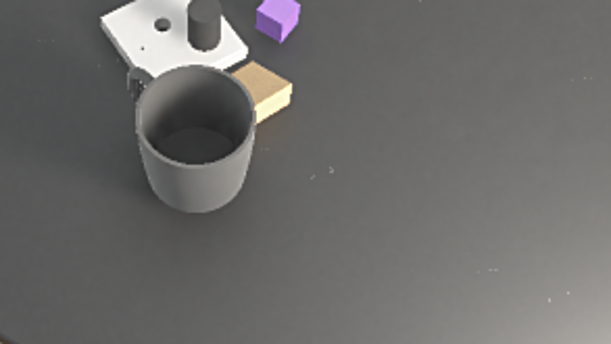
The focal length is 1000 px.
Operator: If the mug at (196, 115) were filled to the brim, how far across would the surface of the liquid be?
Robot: 0.09 meters
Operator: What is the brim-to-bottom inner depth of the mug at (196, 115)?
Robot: 0.08 meters
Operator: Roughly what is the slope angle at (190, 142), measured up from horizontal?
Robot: 0 deg
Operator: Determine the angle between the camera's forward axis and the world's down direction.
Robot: 28 deg
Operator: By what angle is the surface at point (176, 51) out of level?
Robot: 1 deg
